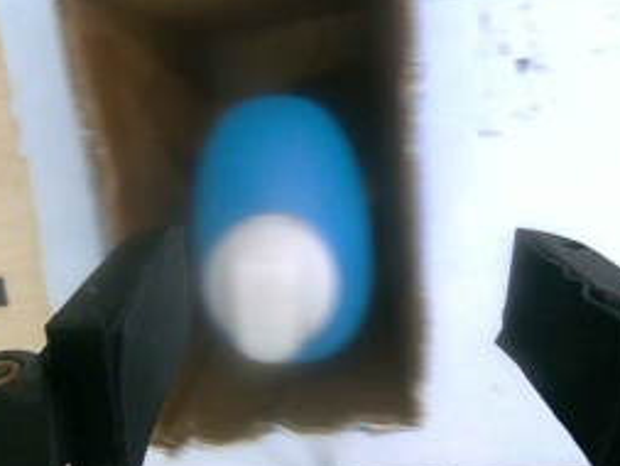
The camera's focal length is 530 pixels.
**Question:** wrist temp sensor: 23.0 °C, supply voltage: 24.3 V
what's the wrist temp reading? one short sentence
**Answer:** The wrist temperature is 23.0 °C.

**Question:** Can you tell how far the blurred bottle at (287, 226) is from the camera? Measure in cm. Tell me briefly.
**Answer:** Its depth is about 16.1 centimetres.

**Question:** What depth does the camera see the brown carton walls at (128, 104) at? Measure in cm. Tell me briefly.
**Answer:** Estimated at 18.3 centimetres.

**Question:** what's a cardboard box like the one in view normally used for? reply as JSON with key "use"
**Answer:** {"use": "storing or shipping items"}

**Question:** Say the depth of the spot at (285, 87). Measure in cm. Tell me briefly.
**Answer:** Depth: 30.5 centimetres.

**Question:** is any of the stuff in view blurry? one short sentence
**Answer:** Yes, part of the view is out of focus.

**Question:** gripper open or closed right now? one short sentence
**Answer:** The gripper is open.

